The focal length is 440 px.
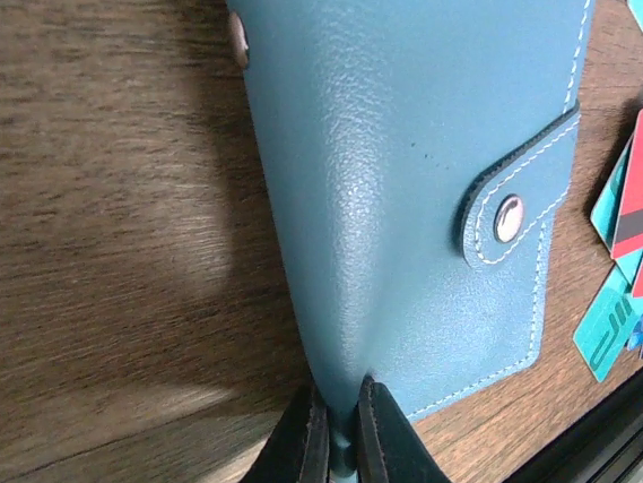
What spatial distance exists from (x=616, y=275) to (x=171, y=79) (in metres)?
0.192

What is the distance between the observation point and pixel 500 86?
77mm

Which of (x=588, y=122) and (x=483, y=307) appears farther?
(x=588, y=122)

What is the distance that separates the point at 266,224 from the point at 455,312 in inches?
1.76

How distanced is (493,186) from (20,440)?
89 millimetres

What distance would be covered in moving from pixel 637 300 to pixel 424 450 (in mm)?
197

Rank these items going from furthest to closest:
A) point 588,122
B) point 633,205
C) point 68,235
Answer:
point 633,205, point 588,122, point 68,235

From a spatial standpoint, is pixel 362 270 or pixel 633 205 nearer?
pixel 362 270

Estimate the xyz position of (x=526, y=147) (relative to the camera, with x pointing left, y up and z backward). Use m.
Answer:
(-0.040, 0.018, -0.085)

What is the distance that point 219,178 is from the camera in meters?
0.075

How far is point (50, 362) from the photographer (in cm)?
6.8

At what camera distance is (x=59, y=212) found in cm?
6.3

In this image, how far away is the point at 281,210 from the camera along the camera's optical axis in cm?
7.0

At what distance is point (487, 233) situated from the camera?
86 millimetres

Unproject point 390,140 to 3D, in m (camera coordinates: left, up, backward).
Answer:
(-0.011, 0.016, -0.069)

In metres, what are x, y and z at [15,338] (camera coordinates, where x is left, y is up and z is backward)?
(0.044, -0.014, -0.064)

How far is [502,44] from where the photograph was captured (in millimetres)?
74

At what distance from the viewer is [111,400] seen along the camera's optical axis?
0.075 m

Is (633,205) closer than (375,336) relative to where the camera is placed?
No

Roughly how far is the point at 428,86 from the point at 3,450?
3.35 inches

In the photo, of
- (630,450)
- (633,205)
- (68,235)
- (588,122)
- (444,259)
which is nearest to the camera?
(68,235)

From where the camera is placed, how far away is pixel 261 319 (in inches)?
3.43

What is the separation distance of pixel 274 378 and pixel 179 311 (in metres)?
0.027
